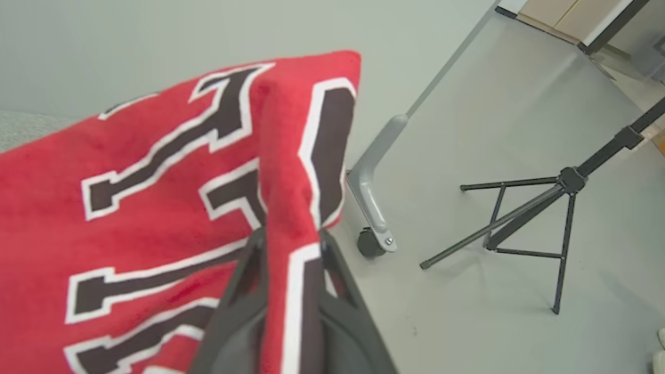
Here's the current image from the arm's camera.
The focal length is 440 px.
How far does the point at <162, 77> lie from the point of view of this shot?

Estimated at 589 mm.

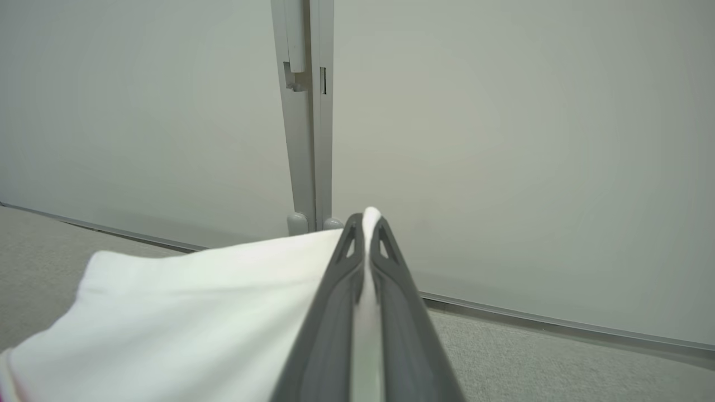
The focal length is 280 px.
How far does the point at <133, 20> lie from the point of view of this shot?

Estimated at 382 mm.

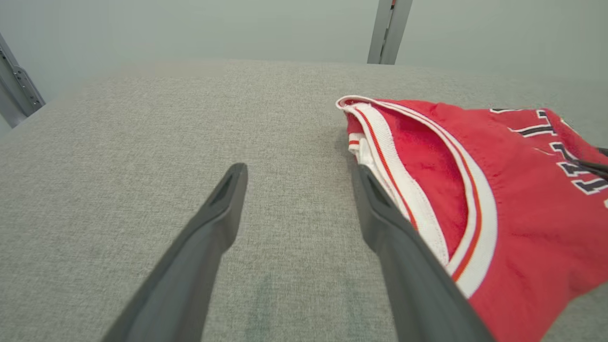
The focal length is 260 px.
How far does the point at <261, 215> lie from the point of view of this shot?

Estimated at 180 mm.

